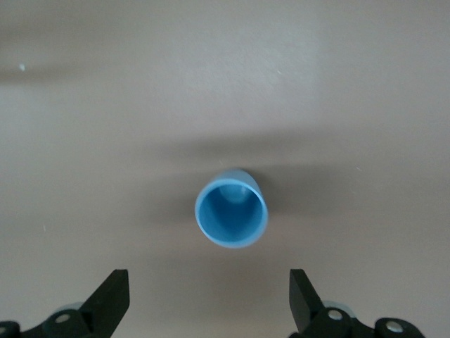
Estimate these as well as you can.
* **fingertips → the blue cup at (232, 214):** 225 mm.
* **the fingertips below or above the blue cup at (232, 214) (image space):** Below.
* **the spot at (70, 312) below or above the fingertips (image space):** Below.
